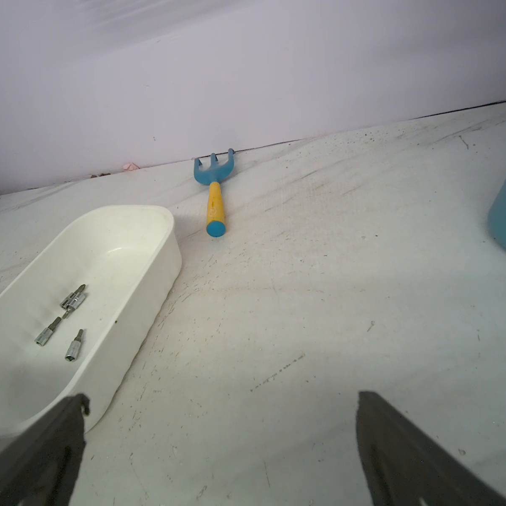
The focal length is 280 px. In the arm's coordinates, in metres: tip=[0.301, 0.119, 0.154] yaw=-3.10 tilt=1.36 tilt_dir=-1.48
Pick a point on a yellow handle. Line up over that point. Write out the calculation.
Yellow handle: at (217, 227)
Where the gripper would land: below the image
Error right in the image: about -0.031 m
Error up in the image: about 0.264 m
Image right, in the arm's axes = (cos(yaw), sin(yaw)) = (cos(-3.10), sin(-3.10)) = (-0.999, -0.042)
Image up, in the arm's axes = (-sin(yaw), cos(yaw)) = (0.042, -0.999)
Move = error right * image right + error up * image up = -0.031 * (-0.999, -0.042) + 0.264 * (0.042, -0.999) = (0.042, -0.262) m
Target = tip + move = (0.301, 0.119) + (0.042, -0.262) = (0.343, -0.143) m
Distance to move = sqrt(0.042^2 + (-0.262)^2) = 0.265 m
Lined up to begin with (within 0.02 m)? 0.265 >= 0.02, so no
